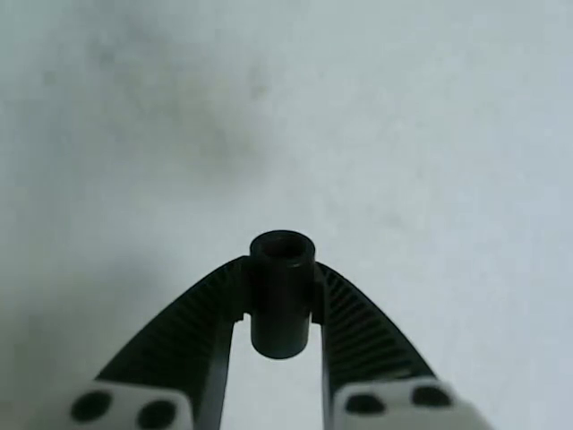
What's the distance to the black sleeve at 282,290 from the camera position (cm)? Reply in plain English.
About 12.6 cm.
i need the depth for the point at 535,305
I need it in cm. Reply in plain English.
Roughly 20.5 cm from the viewpoint.
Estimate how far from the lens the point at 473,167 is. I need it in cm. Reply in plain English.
The camera is 20.2 cm from the point at 473,167.
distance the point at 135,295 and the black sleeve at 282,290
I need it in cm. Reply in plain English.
I get 10.2 cm.
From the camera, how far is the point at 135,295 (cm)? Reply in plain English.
It's 19.6 cm away.
